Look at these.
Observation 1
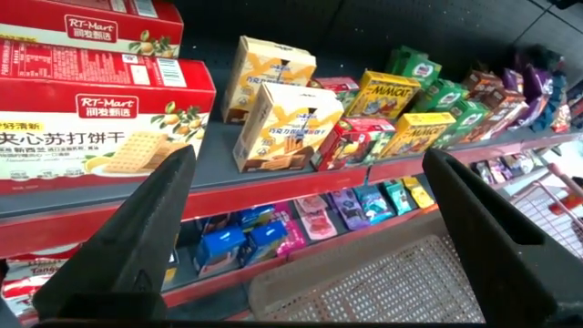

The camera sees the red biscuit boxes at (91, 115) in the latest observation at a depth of 28 centimeters.
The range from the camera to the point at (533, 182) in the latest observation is 125 centimeters.
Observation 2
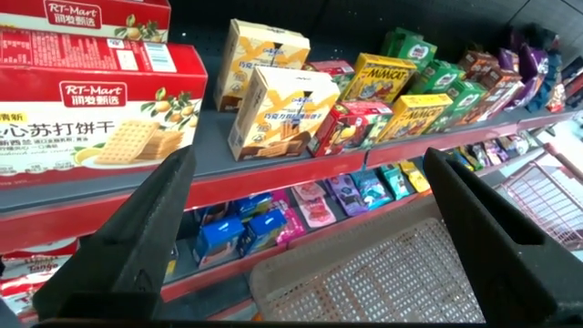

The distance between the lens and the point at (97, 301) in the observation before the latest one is 6 centimeters.
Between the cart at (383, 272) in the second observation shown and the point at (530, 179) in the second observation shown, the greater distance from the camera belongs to the point at (530, 179) in the second observation shown.
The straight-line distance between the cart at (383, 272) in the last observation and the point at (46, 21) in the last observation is 66 centimeters.
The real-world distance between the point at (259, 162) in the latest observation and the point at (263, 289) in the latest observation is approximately 19 centimeters.
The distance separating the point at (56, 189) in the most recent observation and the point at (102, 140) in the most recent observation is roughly 8 centimeters.
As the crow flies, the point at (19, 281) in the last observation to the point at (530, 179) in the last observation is 175 centimeters.
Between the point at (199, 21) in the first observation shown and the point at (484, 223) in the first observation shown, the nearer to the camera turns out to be the point at (484, 223) in the first observation shown.
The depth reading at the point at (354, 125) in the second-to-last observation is 50 centimeters.
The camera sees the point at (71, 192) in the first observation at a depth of 34 centimeters.
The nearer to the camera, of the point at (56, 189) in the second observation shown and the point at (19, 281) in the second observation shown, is the point at (56, 189) in the second observation shown.
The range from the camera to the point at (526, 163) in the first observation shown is 182 centimeters.
